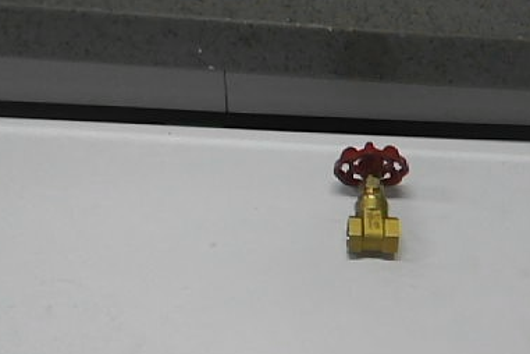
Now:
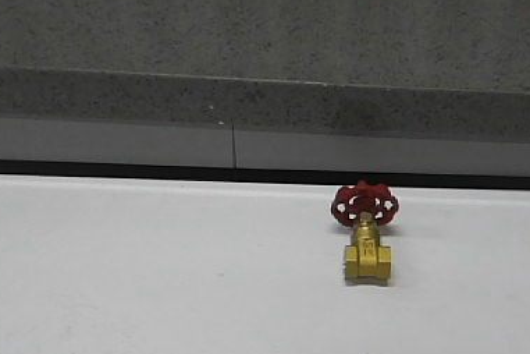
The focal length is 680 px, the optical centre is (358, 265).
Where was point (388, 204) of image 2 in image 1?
[397, 165]
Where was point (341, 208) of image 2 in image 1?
[345, 168]
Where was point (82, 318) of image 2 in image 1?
[64, 298]
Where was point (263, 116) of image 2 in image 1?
[259, 60]
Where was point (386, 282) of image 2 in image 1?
[392, 256]
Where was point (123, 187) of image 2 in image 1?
[104, 134]
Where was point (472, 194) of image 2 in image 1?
[489, 147]
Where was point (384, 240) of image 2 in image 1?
[392, 206]
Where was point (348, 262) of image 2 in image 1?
[352, 236]
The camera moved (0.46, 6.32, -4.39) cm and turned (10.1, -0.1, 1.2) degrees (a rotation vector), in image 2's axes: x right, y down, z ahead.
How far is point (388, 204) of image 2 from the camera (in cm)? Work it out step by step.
Same point in image 1: (397, 165)
Lens distortion: small
With the camera's turn undone = (397, 165) rotated by (-10.1, 0.1, -1.2) degrees = (397, 285)
Parallax in y = 285 − 204 = 81 px
Pixels from centre = 285 − 265 = 20 px
Depth = (focal length × move down − pixels from centre × move ahead) / parallax = (680 × 6.32 − 20 × (-4.39)) / 81 = (4297.6 − (-87.8)) / 81 = 4385.4 / 81 = 54.1 cm
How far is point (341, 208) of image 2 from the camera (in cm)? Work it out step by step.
Same point in image 1: (345, 168)
Lens distortion: small
With the camera's turn undone = (345, 168) rotated by (-10.1, 0.1, -1.2) degrees = (346, 289)
Parallax in y = 289 − 208 = 81 px
Pixels from centre = 289 − 265 = 24 px
Depth = (focal length × move down − pixels from centre × move ahead) / parallax = (680 × 6.32 − 24 × (-4.39)) / 81 = (4297.6 − (-105.36)) / 81 = 4402.96 / 81 = 54.4 cm
